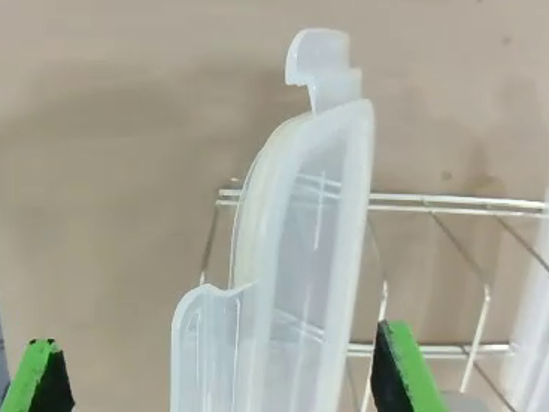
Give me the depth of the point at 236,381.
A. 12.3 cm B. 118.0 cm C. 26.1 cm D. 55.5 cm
A

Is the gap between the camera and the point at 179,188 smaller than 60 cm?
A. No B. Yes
B

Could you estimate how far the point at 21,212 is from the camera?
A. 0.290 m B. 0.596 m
A

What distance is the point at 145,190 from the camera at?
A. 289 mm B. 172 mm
A

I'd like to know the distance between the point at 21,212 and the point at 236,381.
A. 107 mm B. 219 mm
B

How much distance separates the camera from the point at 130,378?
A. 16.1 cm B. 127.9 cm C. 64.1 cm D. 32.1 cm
D

